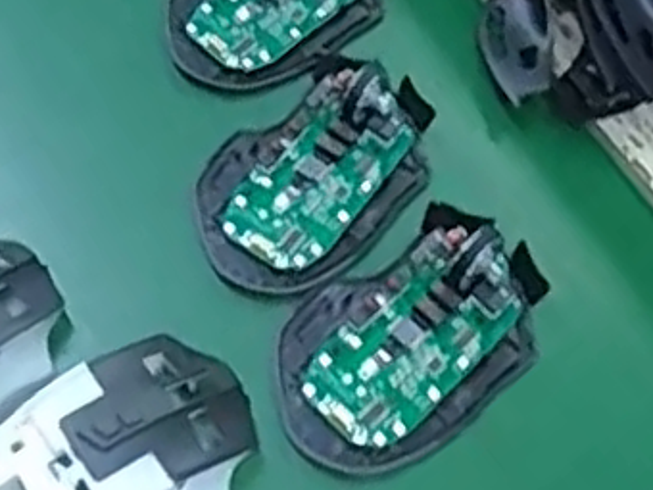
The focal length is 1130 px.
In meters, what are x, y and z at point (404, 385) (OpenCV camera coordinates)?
(0.029, 0.052, 0.421)

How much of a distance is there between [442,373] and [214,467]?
92mm

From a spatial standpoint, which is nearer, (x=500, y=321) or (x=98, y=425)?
(x=98, y=425)

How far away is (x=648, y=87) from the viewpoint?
1.563 ft

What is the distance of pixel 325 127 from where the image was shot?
47.1 centimetres

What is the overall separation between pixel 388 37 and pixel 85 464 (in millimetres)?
241

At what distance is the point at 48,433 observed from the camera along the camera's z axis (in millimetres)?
376

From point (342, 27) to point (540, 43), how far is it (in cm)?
8.9

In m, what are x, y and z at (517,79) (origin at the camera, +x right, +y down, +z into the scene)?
(0.084, -0.073, 0.494)

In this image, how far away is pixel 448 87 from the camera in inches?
19.61

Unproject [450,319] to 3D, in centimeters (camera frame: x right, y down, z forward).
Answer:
(4.7, 2.9, 43.5)

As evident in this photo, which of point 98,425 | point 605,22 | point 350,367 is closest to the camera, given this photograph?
point 98,425

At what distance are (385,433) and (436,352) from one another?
1.49 inches

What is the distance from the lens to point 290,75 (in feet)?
1.626

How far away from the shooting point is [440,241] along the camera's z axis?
44.5 centimetres

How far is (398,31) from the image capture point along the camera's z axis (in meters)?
0.513

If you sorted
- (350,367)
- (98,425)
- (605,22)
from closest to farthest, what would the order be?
(98,425), (350,367), (605,22)

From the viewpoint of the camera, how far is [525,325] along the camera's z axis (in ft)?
1.457

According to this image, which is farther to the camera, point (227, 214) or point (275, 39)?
point (275, 39)

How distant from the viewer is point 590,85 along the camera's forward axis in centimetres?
48.1

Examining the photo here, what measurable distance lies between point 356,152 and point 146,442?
0.510 ft

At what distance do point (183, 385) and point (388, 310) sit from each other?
3.37 inches

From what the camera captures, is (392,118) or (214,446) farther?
(392,118)
